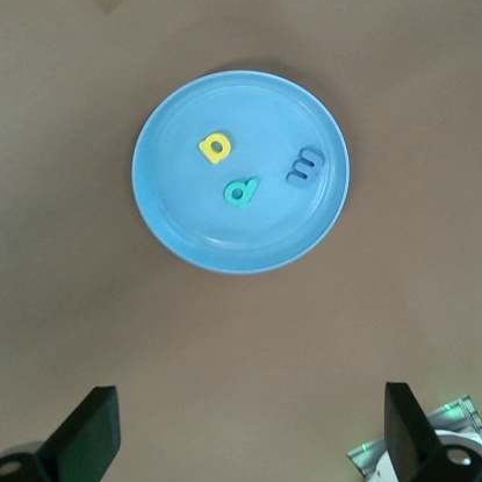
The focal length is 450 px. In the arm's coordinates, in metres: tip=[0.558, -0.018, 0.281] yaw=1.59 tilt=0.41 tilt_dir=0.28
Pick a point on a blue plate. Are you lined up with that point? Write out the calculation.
Blue plate: at (241, 162)
Going straight down, the gripper lands at: (233, 146)
Gap right in the picture ≈ 0.006 m
Gap up in the picture ≈ -0.015 m
Picture right, in the arm's axes = (cos(yaw), sin(yaw)) = (cos(1.59), sin(1.59)) = (-0.019, 1.000)
Picture up, in the arm's axes = (-sin(yaw), cos(yaw)) = (-1.000, -0.019)
Move = gap right × picture right + gap up × picture up = 0.006 × (-0.019, 1.000) + (-0.015) × (-1.000, -0.019) = (0.015, 0.006) m
New position = tip + move = (0.558, -0.018) + (0.015, 0.006) = (0.573, -0.012) m
Distance to move = √(0.015² + 0.006²) = 0.016 m
Lined up (within 0.02 m)? 0.016 < 0.02, so yes
